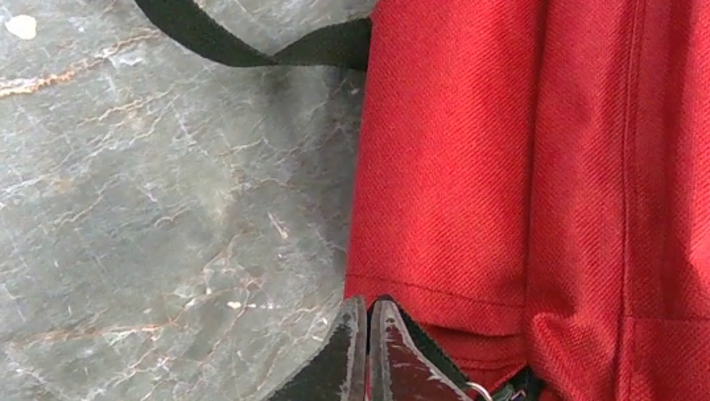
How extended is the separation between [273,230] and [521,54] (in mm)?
108

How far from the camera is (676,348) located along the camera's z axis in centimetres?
14.4

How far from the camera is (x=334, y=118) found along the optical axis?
0.227 meters

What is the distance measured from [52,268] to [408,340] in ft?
0.428

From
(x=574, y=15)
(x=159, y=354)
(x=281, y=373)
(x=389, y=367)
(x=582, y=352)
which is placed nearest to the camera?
(x=389, y=367)

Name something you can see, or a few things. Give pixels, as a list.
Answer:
- small metal ring (483, 395)

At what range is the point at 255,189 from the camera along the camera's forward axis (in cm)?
21.4

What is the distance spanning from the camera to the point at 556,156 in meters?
0.170

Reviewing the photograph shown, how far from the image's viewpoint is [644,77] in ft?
0.537

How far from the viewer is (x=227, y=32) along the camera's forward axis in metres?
0.187

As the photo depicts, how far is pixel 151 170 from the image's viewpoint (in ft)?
0.642

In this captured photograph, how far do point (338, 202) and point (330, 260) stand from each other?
0.94 inches

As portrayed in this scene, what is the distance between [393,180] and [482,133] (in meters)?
0.031

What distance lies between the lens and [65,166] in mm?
183

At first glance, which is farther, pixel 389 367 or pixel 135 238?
pixel 135 238

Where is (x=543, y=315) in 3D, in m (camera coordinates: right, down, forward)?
(0.055, 0.034, 0.162)

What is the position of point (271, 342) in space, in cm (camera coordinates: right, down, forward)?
(-3.3, 5.6, 22.4)

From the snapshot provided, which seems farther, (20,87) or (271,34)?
(271,34)
